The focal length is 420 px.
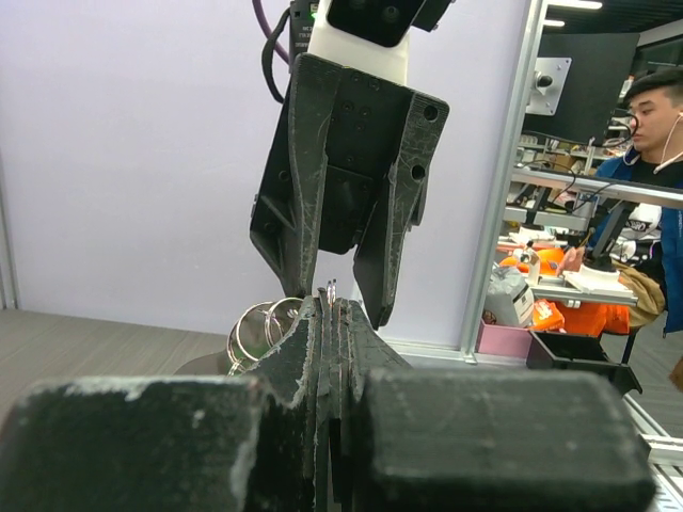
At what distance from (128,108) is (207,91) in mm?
160

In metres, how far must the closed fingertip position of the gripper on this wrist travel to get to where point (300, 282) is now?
0.027

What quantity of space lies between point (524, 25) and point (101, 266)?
3.096 ft

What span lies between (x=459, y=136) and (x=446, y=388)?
81.2cm

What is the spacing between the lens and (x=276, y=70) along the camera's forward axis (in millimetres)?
756

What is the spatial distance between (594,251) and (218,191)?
1.159 metres

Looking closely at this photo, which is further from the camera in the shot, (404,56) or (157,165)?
(157,165)

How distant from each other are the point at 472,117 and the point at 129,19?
2.133 feet

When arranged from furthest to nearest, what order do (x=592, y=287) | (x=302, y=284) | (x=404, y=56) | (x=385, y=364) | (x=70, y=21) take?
(x=592, y=287)
(x=70, y=21)
(x=404, y=56)
(x=302, y=284)
(x=385, y=364)

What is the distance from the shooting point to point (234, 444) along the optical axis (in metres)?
0.031

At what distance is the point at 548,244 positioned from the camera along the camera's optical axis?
4.404 ft

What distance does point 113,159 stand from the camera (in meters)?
0.823

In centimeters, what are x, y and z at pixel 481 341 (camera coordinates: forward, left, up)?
(89.8, -30.0, -18.0)

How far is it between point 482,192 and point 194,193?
0.569 metres

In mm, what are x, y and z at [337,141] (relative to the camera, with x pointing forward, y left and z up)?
(225, 3, 63)

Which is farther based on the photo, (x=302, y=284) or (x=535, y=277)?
(x=535, y=277)

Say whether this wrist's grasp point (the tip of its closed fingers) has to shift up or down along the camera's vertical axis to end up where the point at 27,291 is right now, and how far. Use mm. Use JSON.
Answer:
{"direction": "down", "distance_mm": 55}

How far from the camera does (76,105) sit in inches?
31.38

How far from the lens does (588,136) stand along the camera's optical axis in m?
0.827

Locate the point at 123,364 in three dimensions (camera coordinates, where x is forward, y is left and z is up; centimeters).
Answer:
(74.6, 39.3, -19.0)

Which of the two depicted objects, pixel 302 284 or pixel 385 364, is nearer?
pixel 385 364

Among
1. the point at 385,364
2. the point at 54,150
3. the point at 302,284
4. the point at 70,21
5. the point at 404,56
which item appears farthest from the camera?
the point at 54,150

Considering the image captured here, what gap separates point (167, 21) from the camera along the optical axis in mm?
751

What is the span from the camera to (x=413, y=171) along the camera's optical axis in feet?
0.717

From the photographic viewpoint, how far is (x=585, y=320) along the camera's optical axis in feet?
4.471

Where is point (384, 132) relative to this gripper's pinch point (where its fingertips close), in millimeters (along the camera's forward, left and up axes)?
(77, -26, 86)

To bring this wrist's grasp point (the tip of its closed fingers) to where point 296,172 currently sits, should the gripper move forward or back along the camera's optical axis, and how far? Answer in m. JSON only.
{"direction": "forward", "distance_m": 0.041}
